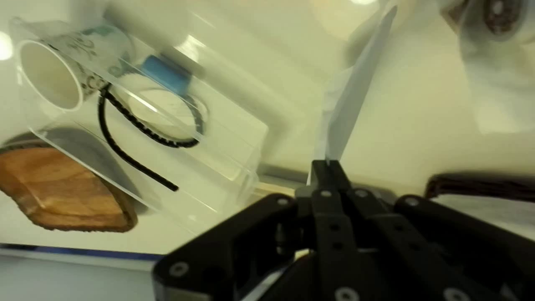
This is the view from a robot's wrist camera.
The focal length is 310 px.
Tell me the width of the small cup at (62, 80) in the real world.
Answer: Around 8.8 centimetres.
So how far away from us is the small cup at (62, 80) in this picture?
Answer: Around 40.1 centimetres.
